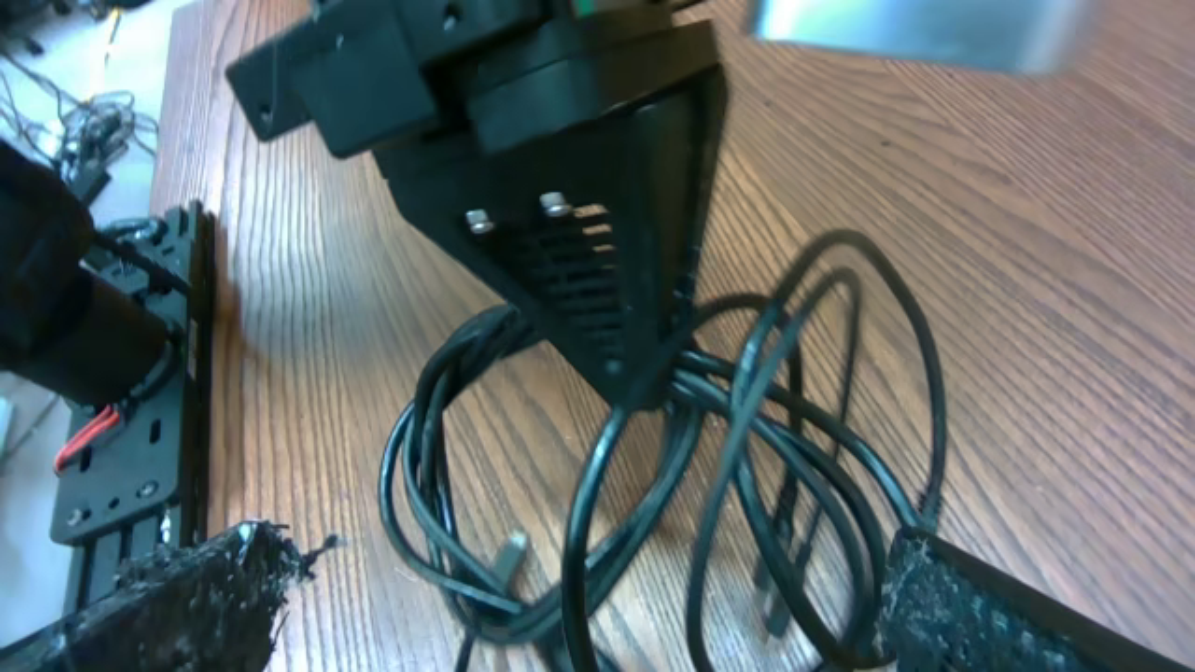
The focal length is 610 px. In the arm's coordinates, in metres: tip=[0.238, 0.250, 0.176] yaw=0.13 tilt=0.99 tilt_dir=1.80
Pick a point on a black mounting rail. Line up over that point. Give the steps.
Black mounting rail: at (137, 456)
Where the gripper would land: (661, 652)
Error right in the image ≈ -0.279 m
Error up in the image ≈ 0.093 m
Image right, in the arm's axes = (cos(yaw), sin(yaw)) = (cos(0.13), sin(0.13)) = (0.992, 0.130)
Image up, in the arm's axes = (-sin(yaw), cos(yaw)) = (-0.130, 0.992)
Move = error right · image right + error up · image up = -0.279 · (0.992, 0.130) + 0.093 · (-0.130, 0.992) = (-0.289, 0.056) m
Goal = tip + move = (0.238, 0.250) + (-0.289, 0.056) = (-0.051, 0.306) m
Distance to move = √((-0.289)² + 0.056²) = 0.294 m
Lined up already (within 0.02 m)? 0.294 ≥ 0.02, so no
